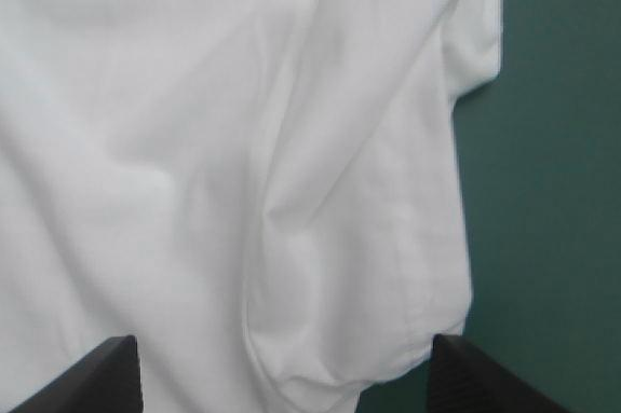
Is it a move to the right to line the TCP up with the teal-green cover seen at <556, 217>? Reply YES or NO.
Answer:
YES
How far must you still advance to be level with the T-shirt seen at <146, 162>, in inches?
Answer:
4.7
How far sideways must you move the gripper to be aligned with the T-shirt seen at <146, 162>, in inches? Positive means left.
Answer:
+2.2
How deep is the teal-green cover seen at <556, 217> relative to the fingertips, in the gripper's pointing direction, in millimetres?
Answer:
86
